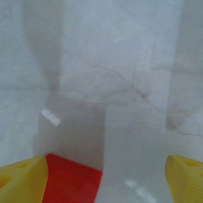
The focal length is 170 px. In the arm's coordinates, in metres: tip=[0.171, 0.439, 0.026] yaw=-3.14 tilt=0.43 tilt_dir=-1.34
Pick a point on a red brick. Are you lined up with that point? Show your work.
Red brick: at (71, 182)
Going straight down, the gripper lands at: (107, 155)
Gap right in the picture ≈ -0.022 m
Gap up in the picture ≈ -0.015 m
Picture right, in the arm's axes = (cos(yaw), sin(yaw)) = (cos(-3.14), sin(-3.14)) = (-1.000, -0.002)
Picture up, in the arm's axes = (-sin(yaw), cos(yaw)) = (0.002, -1.000)
Move = gap right × picture right + gap up × picture up = -0.022 × (-1.000, -0.002) + (-0.015) × (0.002, -1.000) = (0.022, 0.015) m
New position = tip + move = (0.171, 0.439) + (0.022, 0.015) = (0.193, 0.454) m
Length of the move = √(0.022² + 0.015²) = 0.027 m
Lined up (within 0.02 m)? 0.027 ≥ 0.02, so no
